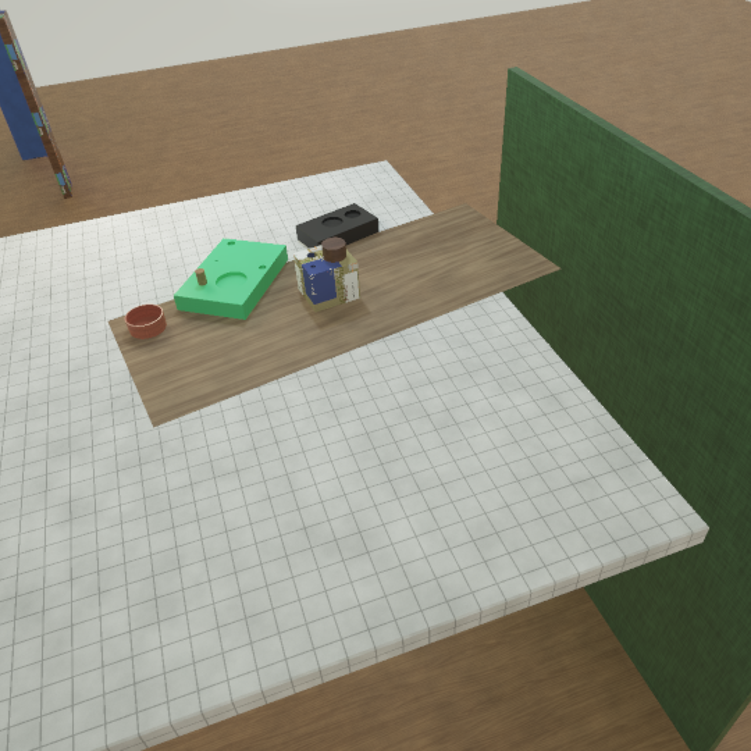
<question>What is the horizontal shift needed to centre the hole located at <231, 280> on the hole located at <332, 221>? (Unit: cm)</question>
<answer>21.9</answer>
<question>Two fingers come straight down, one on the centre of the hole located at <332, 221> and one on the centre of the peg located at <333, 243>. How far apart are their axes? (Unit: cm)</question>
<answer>17.1</answer>
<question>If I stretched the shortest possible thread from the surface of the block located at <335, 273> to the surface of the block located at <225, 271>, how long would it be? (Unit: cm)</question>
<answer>4.8</answer>
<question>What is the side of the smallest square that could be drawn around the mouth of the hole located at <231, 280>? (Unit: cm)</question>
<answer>4.8</answer>
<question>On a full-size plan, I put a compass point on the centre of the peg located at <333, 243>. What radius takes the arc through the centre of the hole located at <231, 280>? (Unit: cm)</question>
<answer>16.1</answer>
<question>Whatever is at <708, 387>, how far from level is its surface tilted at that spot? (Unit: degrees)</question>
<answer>90</answer>
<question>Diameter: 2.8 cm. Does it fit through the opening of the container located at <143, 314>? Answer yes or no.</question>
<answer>Yes.</answer>
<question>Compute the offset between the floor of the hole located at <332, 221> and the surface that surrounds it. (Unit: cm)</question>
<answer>0.5</answer>
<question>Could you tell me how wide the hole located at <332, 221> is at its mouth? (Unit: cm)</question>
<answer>3.6</answer>
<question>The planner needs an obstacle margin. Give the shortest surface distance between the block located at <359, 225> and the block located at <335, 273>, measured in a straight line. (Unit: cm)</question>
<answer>7.2</answer>
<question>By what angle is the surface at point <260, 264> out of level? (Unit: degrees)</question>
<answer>2</answer>
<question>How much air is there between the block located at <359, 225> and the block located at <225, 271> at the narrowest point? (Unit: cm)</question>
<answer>4.4</answer>
